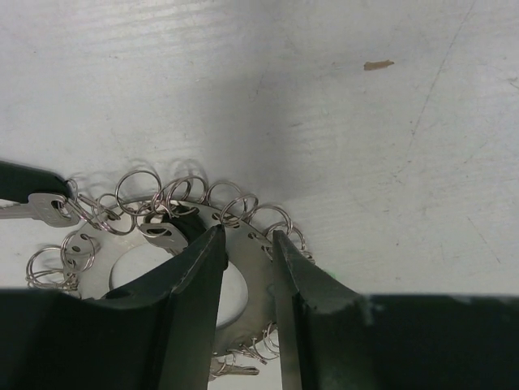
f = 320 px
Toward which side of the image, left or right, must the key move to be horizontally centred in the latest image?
right
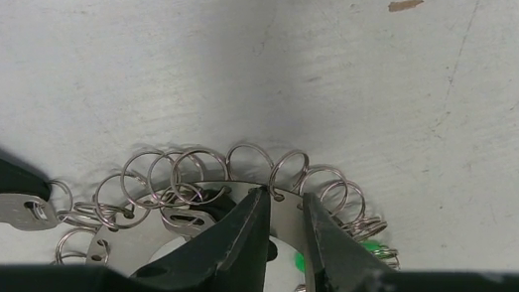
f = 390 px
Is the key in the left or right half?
left
